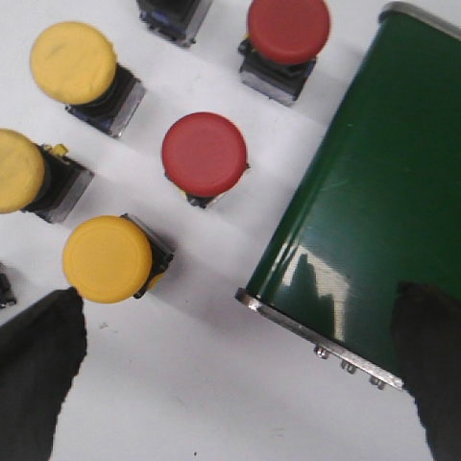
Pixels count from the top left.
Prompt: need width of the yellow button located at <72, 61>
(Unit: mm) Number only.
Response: 37

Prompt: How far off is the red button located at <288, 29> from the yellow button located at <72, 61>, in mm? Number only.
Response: 98

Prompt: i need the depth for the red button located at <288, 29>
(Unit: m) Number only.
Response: 0.213

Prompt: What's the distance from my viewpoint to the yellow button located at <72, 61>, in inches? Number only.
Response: 8.4

